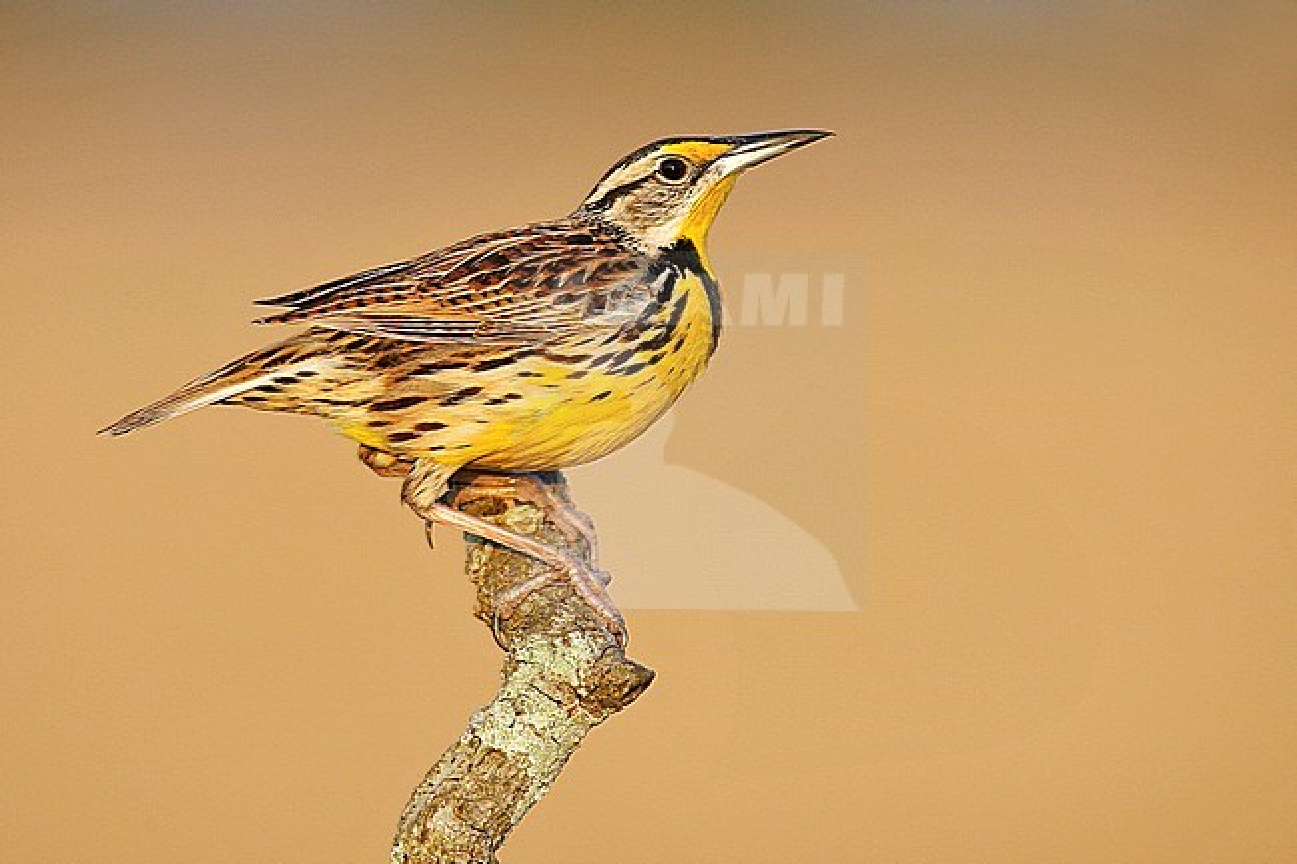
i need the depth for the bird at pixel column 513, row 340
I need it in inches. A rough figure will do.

30

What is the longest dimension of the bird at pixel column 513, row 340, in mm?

228

